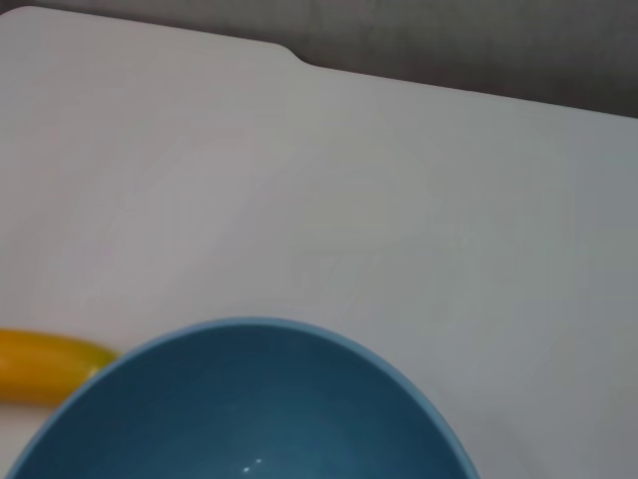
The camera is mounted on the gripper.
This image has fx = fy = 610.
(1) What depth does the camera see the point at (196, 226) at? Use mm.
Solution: 435 mm
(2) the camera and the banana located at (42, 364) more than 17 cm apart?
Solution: yes
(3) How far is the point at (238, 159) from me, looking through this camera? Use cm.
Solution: 48.7 cm
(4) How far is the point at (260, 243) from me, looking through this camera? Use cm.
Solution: 41.5 cm
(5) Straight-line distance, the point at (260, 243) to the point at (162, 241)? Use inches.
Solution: 2.8 in
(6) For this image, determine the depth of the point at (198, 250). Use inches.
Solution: 16.5 in
